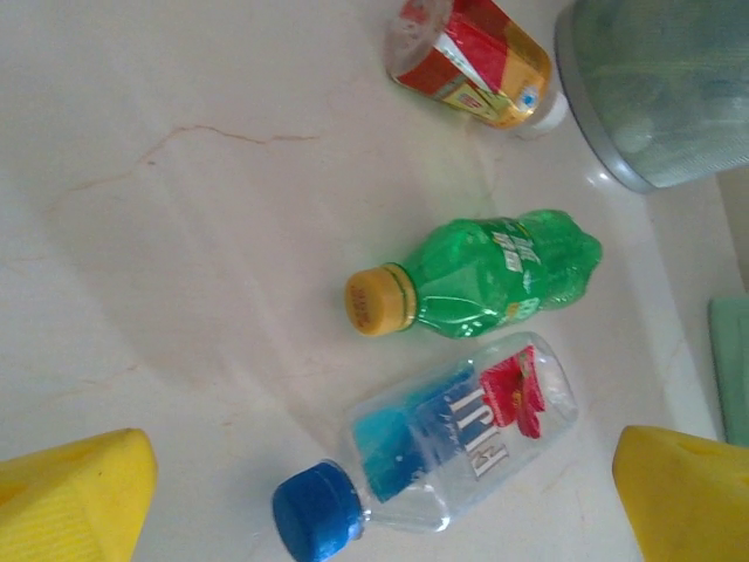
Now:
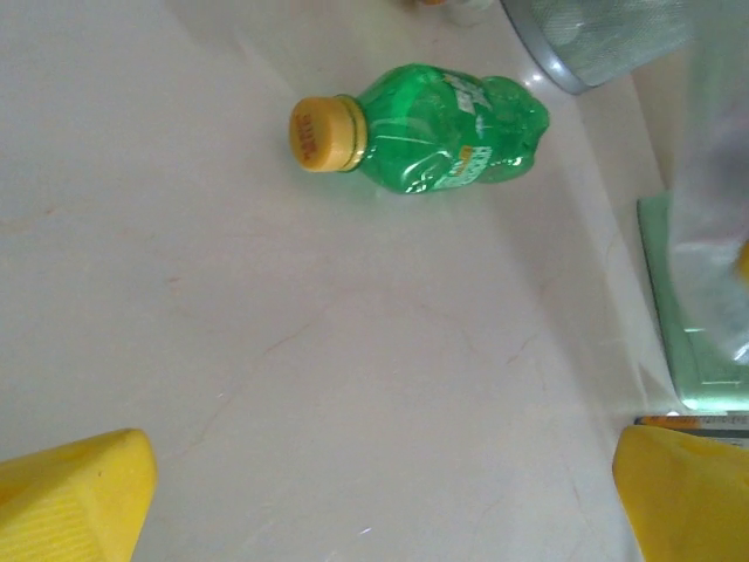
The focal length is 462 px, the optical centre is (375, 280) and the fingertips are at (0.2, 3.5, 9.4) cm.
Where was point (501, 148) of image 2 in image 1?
[549, 292]
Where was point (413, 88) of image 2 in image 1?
[462, 251]
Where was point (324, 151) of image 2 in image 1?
[377, 323]
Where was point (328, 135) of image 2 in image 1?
[380, 309]
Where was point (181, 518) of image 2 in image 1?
out of view
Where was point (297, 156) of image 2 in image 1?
[352, 319]
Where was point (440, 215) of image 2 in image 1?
[489, 342]
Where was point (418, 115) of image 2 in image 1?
[466, 279]
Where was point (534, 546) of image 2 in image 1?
out of view
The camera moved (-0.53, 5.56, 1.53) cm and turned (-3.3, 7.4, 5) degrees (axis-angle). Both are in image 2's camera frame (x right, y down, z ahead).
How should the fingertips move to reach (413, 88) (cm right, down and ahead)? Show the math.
In image 1: (462, 251)
Lens distortion: small
With the camera's turn undone = (462, 251) rotated by (3.3, -7.4, -5) degrees = (398, 220)
Shift in y = 220 − 88 = 132 px
Pixels from centre = 220 − 280 = -60 px
Depth = (focal length × move down − pixels from centre × move ahead) ÷ shift = (462 × 5.56 − (-60) × 1.53) ÷ 132 = (2568.72 − (-91.8)) ÷ 132 = 2660.52 ÷ 132 = 20.2 cm
Right of the camera = (x − centre x) × depth ÷ focal length = (413 − 375) × 20.2 ÷ 462 = 1.7 cm
Down from the camera = (y − centre y) × depth ÷ focal length = (88 − 280) × 20.2 ÷ 462 = -8.4 cm
Offset = (right, down, depth) − fingertips = (1.7, -8.4, 20.2) − (0.2, 3.5, 9.4) = (1.5, -11.9, 10.8) cm
If I closed now, would that point be between the fingertips? no
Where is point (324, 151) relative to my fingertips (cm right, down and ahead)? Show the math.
In image 1: (377, 323)
Lens distortion: small
With the camera's turn undone = (377, 323) rotated by (3.3, -7.4, -5) degrees = (320, 299)
Shift in y = 299 − 151 = 148 px
Pixels from centre = 299 − 280 = 19 px
Depth = (focal length × move down − pixels from centre × move ahead) ÷ shift = (462 × 5.56 − 19 × 1.53) ÷ 148 = (2568.72 − 29.07) ÷ 148 = 2539.65 ÷ 148 = 17.2 cm
Right of the camera = (x − centre x) × depth ÷ focal length = (324 − 375) × 17.2 ÷ 462 = -1.9 cm
Down from the camera = (y − centre y) × depth ÷ focal length = (151 − 280) × 17.2 ÷ 462 = -4.8 cm
Offset = (right, down, depth) − fingertips = (-1.9, -4.8, 17.2) − (0.2, 3.5, 9.4) = (-2.1, -8.3, 7.8) cm
If I closed now, would that point be between the fingertips? no
